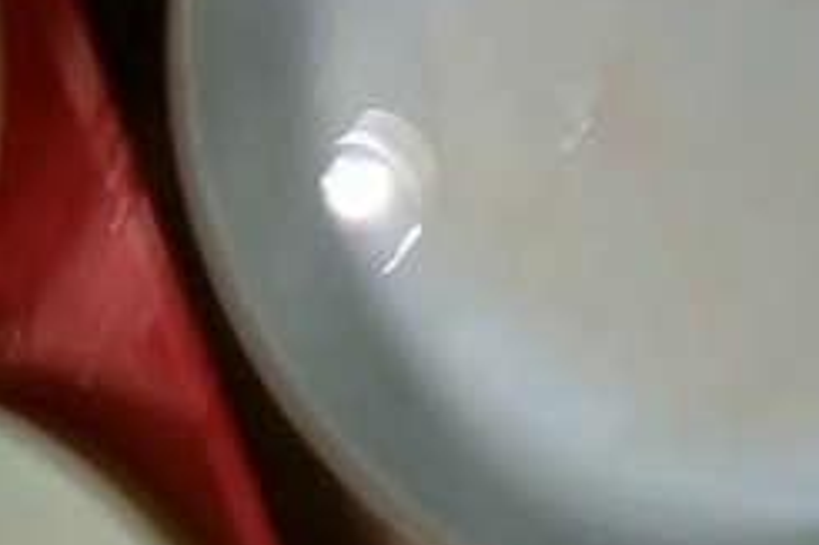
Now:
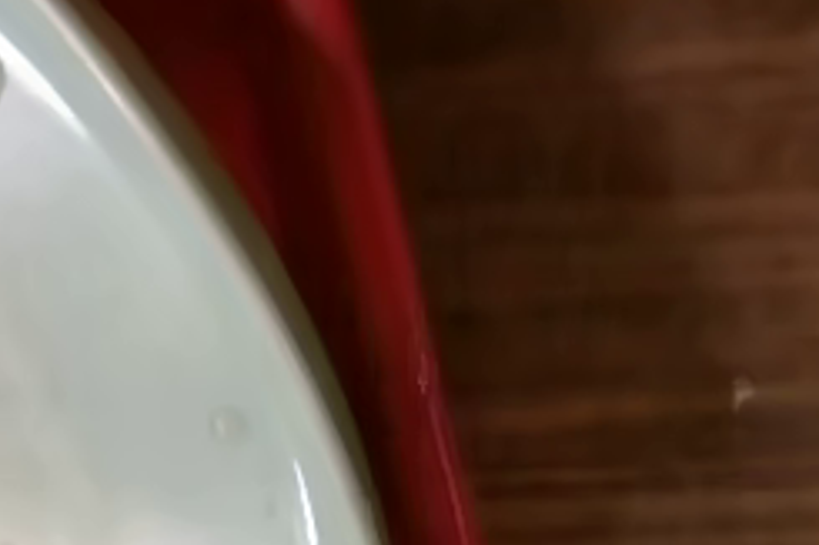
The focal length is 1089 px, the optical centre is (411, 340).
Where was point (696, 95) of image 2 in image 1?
out of view
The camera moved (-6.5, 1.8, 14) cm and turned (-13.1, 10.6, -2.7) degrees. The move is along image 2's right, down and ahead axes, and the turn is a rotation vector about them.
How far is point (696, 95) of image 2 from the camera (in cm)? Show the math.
Same point in image 1: out of view, so can't triangulate
Depth ≈ 8.6 cm
